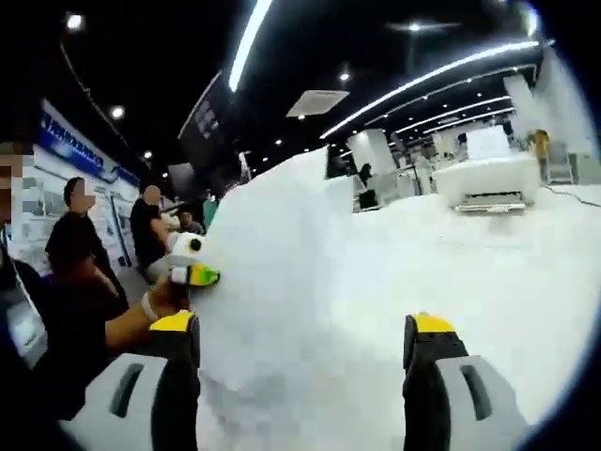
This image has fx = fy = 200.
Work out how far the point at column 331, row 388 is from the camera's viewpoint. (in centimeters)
Around 16 centimeters.
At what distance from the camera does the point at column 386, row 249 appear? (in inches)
Its depth is about 19 inches.
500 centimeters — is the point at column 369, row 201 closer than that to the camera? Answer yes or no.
yes
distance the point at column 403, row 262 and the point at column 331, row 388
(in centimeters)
Somewhere around 31 centimeters.
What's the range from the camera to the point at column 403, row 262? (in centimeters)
38 centimeters, roughly.
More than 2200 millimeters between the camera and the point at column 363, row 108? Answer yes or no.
yes
